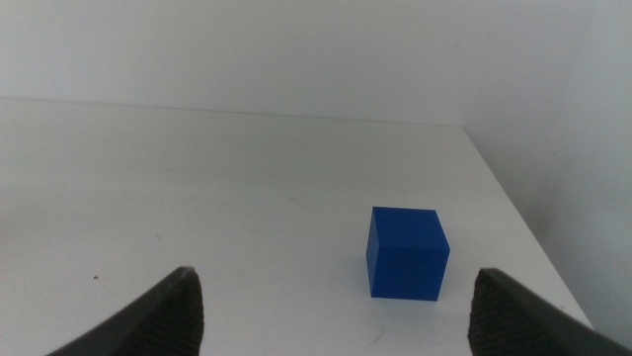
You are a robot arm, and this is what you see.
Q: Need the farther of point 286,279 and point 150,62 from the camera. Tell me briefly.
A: I think point 150,62.
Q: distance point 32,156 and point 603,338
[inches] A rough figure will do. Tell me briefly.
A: Looks like 21 in.
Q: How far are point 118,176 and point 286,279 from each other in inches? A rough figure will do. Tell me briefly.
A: Estimated: 9 in.
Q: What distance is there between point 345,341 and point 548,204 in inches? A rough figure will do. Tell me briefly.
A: Around 19 in.
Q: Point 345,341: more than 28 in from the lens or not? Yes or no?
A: No.
